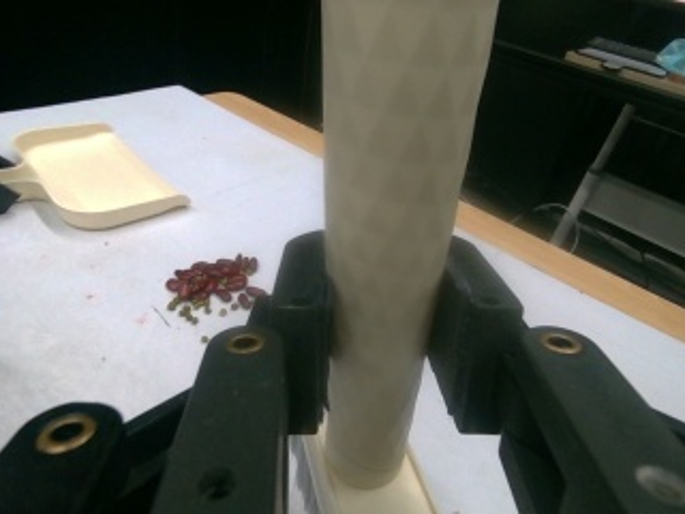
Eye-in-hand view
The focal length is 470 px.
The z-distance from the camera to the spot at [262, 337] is 7.2 cm.
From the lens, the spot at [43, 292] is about 31.3 cm away.
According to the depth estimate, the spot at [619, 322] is 39.7 cm from the camera.
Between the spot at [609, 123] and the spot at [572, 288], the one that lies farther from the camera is the spot at [609, 123].
